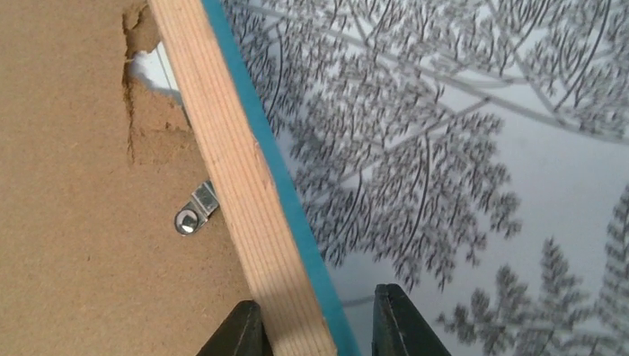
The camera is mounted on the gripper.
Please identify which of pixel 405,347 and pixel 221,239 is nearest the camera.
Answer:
pixel 405,347
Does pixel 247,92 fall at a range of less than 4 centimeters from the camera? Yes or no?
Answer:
no
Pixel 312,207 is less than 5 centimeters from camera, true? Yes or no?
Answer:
no
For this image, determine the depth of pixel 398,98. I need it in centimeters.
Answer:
about 10.5 centimeters
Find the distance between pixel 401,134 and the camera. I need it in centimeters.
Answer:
about 10.4 centimeters
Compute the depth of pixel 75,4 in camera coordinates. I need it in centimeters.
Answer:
about 12.1 centimeters
